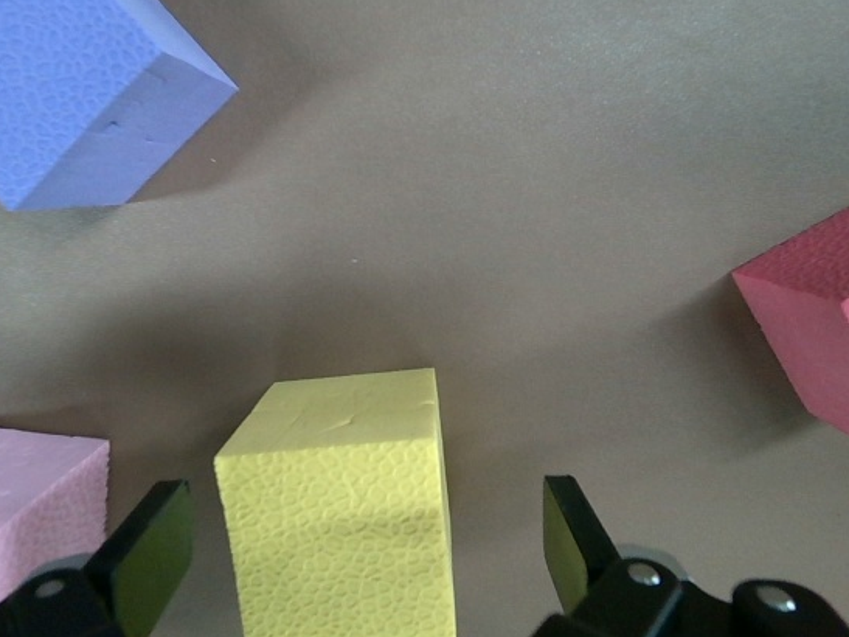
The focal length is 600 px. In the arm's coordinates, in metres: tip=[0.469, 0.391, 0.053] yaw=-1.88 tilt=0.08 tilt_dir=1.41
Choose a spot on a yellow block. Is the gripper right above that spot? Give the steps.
Yellow block: at (342, 499)
Where the gripper would land: (367, 488)
Offset right in the picture ≈ -0.007 m
Offset up in the picture ≈ -0.001 m
Picture right, in the arm's axes = (cos(yaw), sin(yaw)) = (cos(-1.88), sin(-1.88)) = (-0.304, -0.953)
Picture up, in the arm's axes = (-sin(yaw), cos(yaw)) = (0.953, -0.304)
Move = offset right × picture right + offset up × picture up = -0.007 × (-0.304, -0.953) + (-0.001) × (0.953, -0.304) = (0.001, 0.007) m
Target = tip + move = (0.469, 0.391) + (0.001, 0.007) = (0.470, 0.398) m
Distance to move = √(0.001² + 0.007²) = 0.007 m
Lined up (within 0.02 m)? 0.007 < 0.02, so yes
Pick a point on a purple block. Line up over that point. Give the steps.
Purple block: at (55, 50)
Where the gripper would land: (367, 488)
Offset right in the picture ≈ -0.077 m
Offset up in the picture ≈ 0.116 m
Picture right, in the arm's axes = (cos(yaw), sin(yaw)) = (cos(-1.88), sin(-1.88)) = (-0.304, -0.953)
Picture up, in the arm's axes = (-sin(yaw), cos(yaw)) = (0.953, -0.304)
Move = offset right × picture right + offset up × picture up = -0.077 × (-0.304, -0.953) + 0.116 × (0.953, -0.304) = (0.134, 0.038) m
Target = tip + move = (0.469, 0.391) + (0.134, 0.038) = (0.603, 0.429) m
Distance to move = √(0.134² + 0.038²) = 0.139 m
Lined up to begin with (within 0.02 m)? 0.139 ≥ 0.02, so no
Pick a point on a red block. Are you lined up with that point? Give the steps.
Red block: at (838, 316)
Where the gripper would land: (367, 488)
Offset right in the picture ≈ 0.125 m
Offset up in the picture ≈ 0.047 m
Picture right, in the arm's axes = (cos(yaw), sin(yaw)) = (cos(-1.88), sin(-1.88)) = (-0.304, -0.953)
Picture up, in the arm's axes = (-sin(yaw), cos(yaw)) = (0.953, -0.304)
Move = offset right × picture right + offset up × picture up = 0.125 × (-0.304, -0.953) + 0.047 × (0.953, -0.304) = (0.007, -0.133) m
Target = tip + move = (0.469, 0.391) + (0.007, -0.133) = (0.476, 0.258) m
Distance to move = √(0.007² + (-0.133)²) = 0.133 m
Lined up (within 0.02 m)? 0.133 ≥ 0.02, so no
